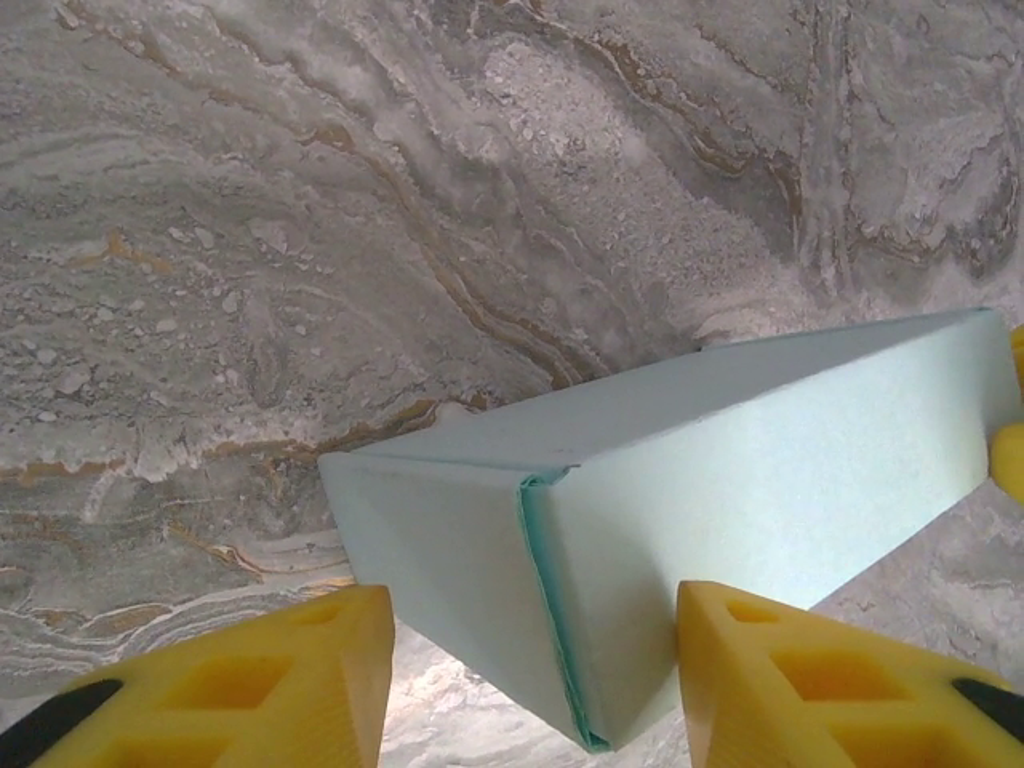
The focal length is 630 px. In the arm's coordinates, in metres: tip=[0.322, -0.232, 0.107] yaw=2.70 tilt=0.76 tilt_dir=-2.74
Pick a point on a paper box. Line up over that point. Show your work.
Paper box: at (480, 560)
Spot straight below the gripper: (528, 621)
Gap right in the picture ≈ -0.003 m
Gap up in the picture ≈ 0.008 m
Picture right, in the arm's axes = (cos(yaw), sin(yaw)) = (cos(2.70), sin(2.70)) = (-0.904, 0.427)
Picture up, in the arm's axes = (-sin(yaw), cos(yaw)) = (-0.427, -0.904)
Move = gap right · picture right + gap up · picture up = -0.003 · (-0.904, 0.427) + 0.008 · (-0.427, -0.904) = (-0.001, -0.009) m
New position = tip + move = (0.322, -0.232) + (-0.001, -0.009) = (0.321, -0.241) m
Distance to move = √((-0.001)² + (-0.009)²) = 0.009 m
Lined up before moving (within 0.02 m)? 0.009 < 0.02, so yes
